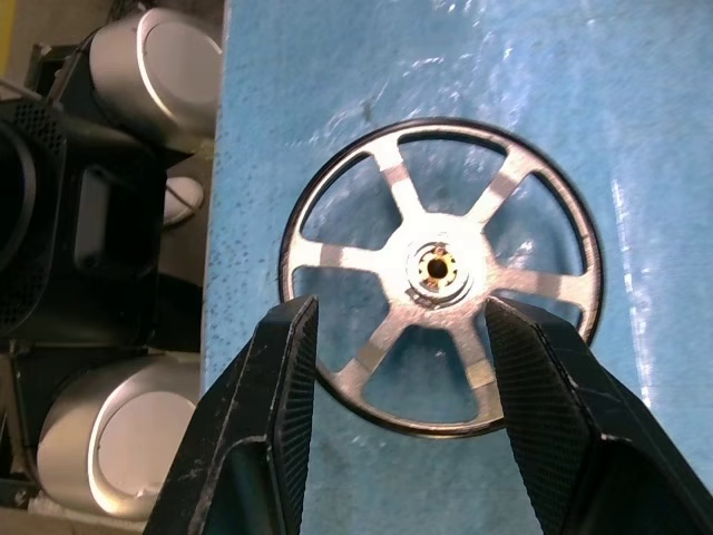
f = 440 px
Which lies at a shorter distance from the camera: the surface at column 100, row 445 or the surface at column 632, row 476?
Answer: the surface at column 632, row 476
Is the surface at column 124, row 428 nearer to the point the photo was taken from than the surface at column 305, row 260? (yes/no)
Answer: no
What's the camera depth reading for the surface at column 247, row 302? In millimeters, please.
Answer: 144 mm
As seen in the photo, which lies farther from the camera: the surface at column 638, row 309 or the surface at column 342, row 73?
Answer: the surface at column 342, row 73
